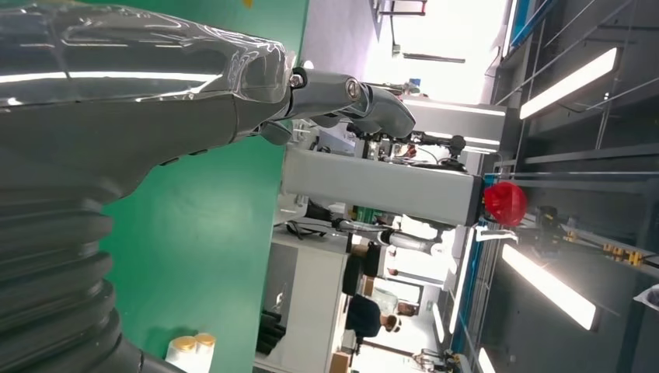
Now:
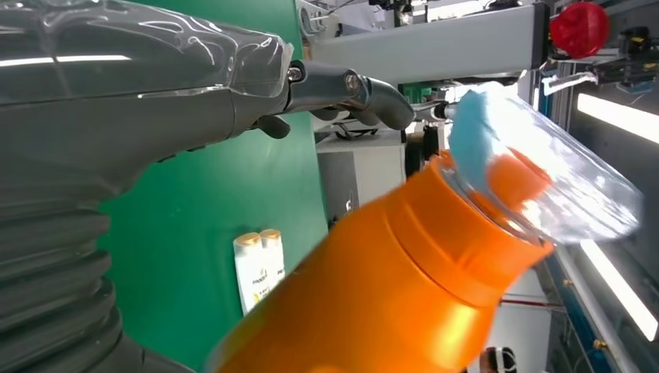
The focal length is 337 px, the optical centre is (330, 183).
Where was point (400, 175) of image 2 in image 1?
[337, 283]
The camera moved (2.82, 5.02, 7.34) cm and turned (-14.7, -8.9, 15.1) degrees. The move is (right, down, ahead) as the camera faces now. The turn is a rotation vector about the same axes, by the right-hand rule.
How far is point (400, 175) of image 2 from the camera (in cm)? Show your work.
In image 1: (337, 283)
Lens distortion: small
Without the rotation = (337, 283) rotated by (14.7, 8.9, -15.1) degrees = (403, 184)
Disparity in y = 184 - 175 = 9 px, too small to triangulate
Depth by eye ≈ 185.8 cm
